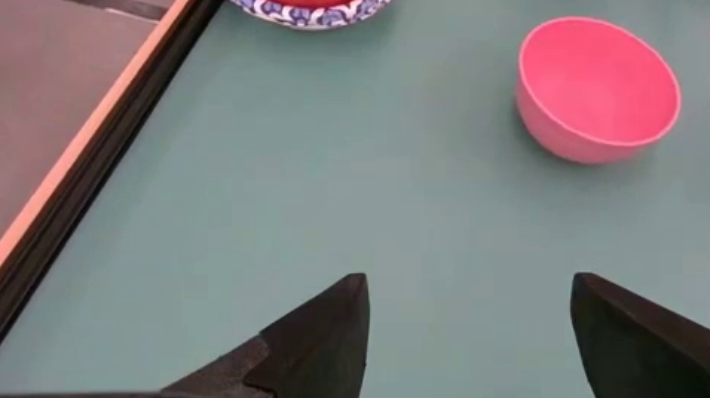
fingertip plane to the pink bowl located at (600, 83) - 16 inches
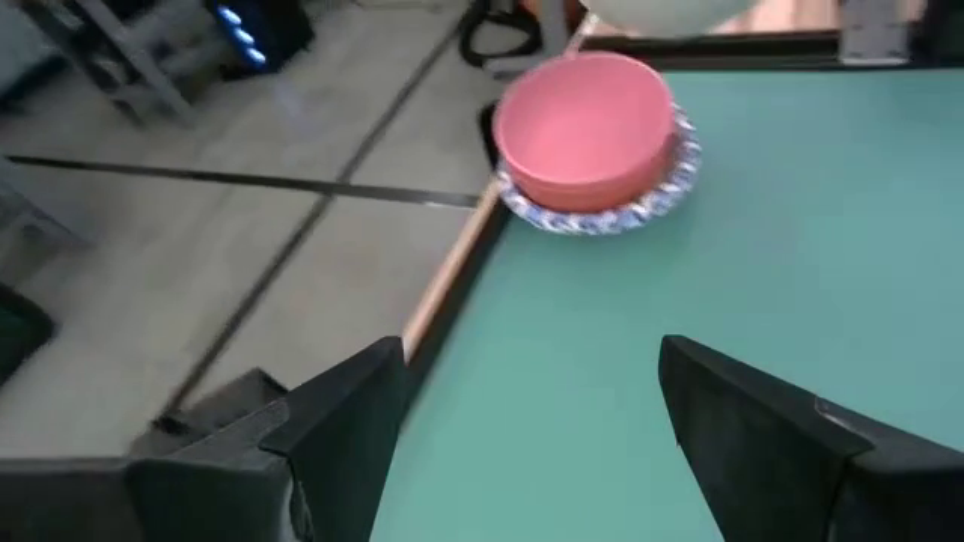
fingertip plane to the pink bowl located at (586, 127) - 15 inches
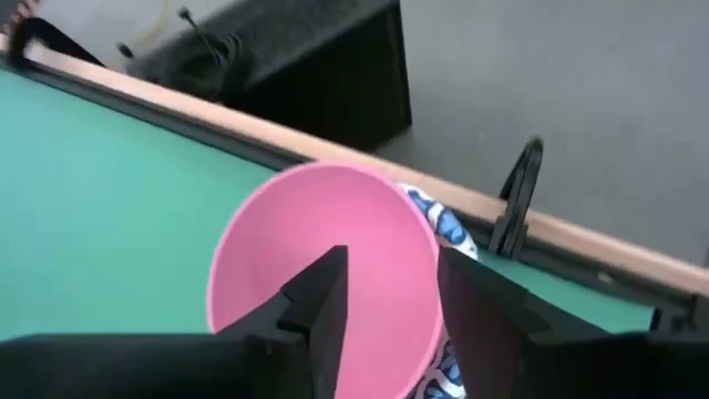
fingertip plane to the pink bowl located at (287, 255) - 5 inches
